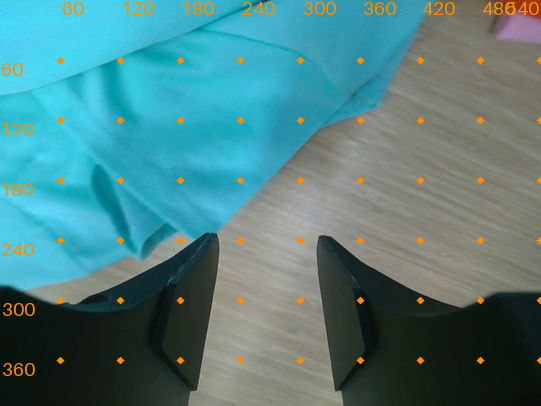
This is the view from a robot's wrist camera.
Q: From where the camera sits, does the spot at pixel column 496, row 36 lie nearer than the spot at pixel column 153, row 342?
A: No.
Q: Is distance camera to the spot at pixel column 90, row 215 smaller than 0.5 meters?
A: Yes.
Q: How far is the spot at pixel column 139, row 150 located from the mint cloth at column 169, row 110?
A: 0.030 meters.
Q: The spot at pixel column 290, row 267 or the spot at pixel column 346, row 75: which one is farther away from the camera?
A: The spot at pixel column 290, row 267.
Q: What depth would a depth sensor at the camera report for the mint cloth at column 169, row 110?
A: 0.197 meters.
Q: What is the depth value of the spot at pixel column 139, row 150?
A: 0.199 meters.
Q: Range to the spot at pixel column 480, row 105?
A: 0.197 meters.
